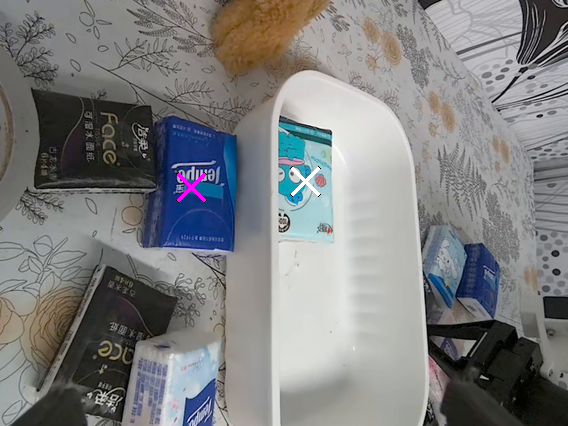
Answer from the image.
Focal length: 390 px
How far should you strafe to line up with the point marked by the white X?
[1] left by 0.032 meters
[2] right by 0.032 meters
[2]
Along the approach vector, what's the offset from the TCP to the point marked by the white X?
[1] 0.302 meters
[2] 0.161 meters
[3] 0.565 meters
[2]
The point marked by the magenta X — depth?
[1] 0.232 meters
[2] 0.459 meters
[1]
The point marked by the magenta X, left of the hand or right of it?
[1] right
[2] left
[2]
